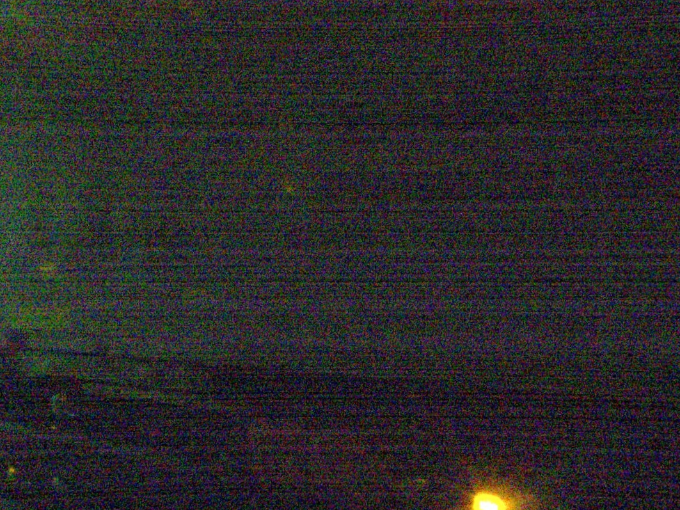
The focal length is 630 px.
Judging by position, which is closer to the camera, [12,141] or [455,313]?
[455,313]

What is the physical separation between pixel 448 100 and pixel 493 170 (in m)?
0.38

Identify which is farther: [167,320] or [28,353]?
[28,353]

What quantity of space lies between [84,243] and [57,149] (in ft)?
1.36

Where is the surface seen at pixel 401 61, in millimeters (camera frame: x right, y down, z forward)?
(173, -522, 1778)

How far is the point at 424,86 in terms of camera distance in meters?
1.73

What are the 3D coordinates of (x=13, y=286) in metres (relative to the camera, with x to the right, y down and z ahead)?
(-1.50, 0.14, 2.90)

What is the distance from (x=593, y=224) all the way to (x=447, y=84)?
0.55 metres

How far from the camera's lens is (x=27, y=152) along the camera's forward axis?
2847 millimetres

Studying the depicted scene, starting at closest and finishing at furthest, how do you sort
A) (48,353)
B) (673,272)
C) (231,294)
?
(673,272), (231,294), (48,353)

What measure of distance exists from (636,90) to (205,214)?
144cm

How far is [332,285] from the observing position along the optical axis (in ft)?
6.55

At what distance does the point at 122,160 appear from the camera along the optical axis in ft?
8.28

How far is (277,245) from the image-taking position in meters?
2.10

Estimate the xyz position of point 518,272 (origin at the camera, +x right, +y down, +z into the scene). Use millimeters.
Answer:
(452, 44, 1580)

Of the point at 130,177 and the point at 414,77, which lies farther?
the point at 130,177

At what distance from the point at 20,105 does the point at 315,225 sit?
1.69m

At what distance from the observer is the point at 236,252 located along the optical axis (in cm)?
221

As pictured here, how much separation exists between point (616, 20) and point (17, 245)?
2.61m

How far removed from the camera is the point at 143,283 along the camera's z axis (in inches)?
96.1

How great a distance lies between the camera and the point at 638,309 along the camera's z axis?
1.43 m

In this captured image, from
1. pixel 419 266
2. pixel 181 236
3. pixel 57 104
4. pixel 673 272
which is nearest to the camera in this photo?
pixel 673 272

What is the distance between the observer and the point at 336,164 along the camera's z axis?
199cm
